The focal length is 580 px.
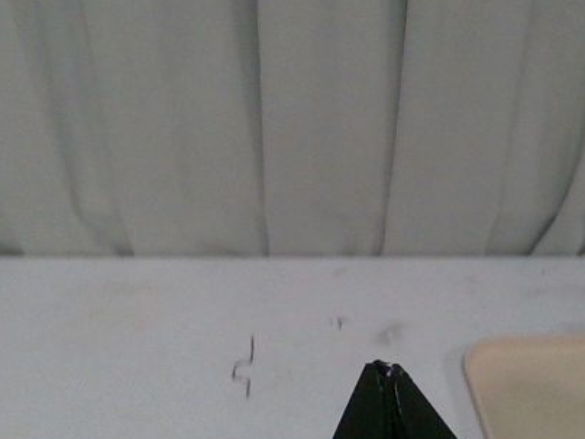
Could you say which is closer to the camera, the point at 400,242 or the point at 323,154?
the point at 323,154

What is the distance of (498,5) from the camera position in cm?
44.9

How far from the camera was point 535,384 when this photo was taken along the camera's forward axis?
44.0 cm

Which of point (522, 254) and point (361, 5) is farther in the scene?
point (522, 254)

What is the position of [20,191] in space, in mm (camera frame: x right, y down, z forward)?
(-260, -26, 566)

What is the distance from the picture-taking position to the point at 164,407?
43.5cm

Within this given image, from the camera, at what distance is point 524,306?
0.532 m

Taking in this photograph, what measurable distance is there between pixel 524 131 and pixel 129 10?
35.5 cm

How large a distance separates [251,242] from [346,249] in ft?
0.328

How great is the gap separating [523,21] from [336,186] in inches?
8.40

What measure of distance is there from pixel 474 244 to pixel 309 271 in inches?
6.91

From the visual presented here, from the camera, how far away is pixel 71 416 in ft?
1.416

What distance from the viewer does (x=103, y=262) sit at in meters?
0.618

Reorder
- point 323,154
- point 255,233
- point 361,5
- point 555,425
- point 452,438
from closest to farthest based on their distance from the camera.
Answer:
point 452,438 → point 555,425 → point 361,5 → point 323,154 → point 255,233

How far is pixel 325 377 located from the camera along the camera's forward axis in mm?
457

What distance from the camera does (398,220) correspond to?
57.7 centimetres

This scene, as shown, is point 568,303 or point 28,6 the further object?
point 568,303

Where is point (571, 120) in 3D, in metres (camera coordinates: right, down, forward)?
(0.254, -0.089, 0.515)

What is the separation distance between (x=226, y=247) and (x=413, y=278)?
0.195m

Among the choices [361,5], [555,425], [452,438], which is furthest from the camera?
[361,5]

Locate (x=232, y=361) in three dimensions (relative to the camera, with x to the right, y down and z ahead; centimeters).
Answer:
(-4.9, 11.7, 47.7)

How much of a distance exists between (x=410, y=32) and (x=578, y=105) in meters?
0.174

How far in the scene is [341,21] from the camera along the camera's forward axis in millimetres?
460
